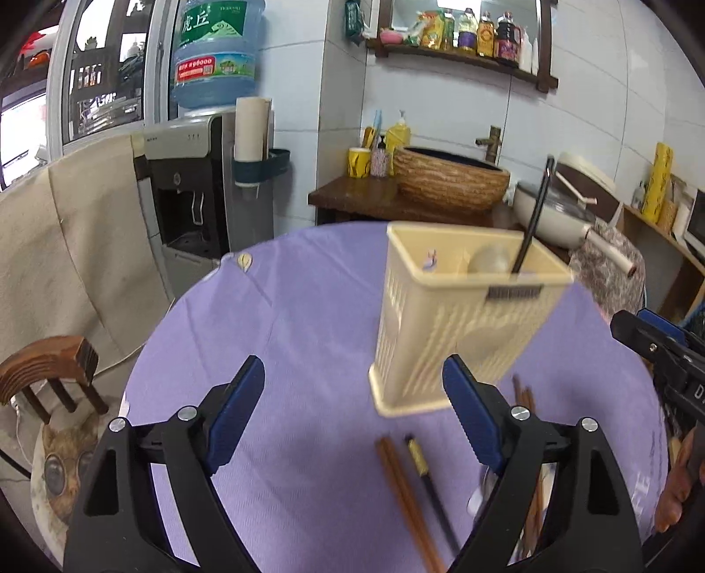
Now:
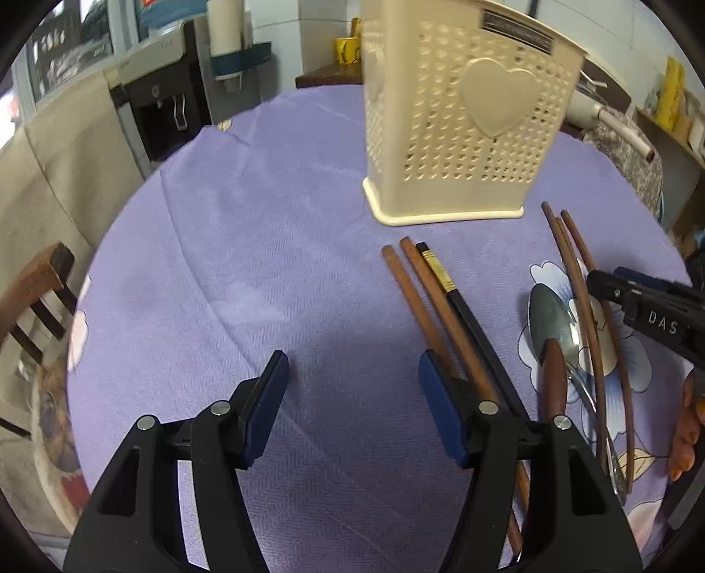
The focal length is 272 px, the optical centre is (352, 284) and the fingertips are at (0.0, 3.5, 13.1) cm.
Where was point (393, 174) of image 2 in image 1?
[394, 387]
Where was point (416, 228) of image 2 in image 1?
[407, 419]
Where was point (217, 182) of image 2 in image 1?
[245, 344]
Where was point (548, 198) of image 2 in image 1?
[520, 369]
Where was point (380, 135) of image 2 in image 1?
[389, 362]
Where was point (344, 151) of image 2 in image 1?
[356, 329]
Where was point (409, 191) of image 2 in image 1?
[405, 399]
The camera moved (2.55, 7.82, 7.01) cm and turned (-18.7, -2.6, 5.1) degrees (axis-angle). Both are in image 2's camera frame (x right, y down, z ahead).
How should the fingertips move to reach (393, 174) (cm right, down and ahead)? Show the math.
In image 1: (394, 387)
Lens distortion: too large to triangulate
Depth: about 15.1 cm
Right of the camera: about 2.4 cm
Down from the camera: about -6.6 cm
Offset = (right, down, depth) - fingertips = (2.4, -6.6, 15.1) - (0.0, 3.5, 13.1) = (2.4, -10.1, 2.0) cm
Between the fingers? no
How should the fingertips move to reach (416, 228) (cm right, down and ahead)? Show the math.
In image 1: (407, 419)
Lens distortion: too large to triangulate
Depth: about 17.9 cm
Right of the camera: about 4.4 cm
Down from the camera: about -3.8 cm
Offset = (right, down, depth) - fingertips = (4.4, -3.8, 17.9) - (0.0, 3.5, 13.1) = (4.4, -7.3, 4.8) cm
Between the fingers? no
